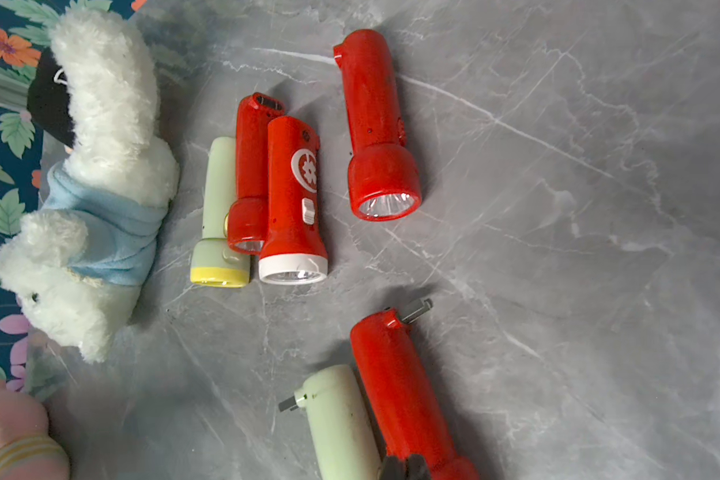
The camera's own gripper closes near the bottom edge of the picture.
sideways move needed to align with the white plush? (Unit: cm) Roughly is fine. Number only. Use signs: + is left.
25
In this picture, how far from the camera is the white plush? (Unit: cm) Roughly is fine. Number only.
35
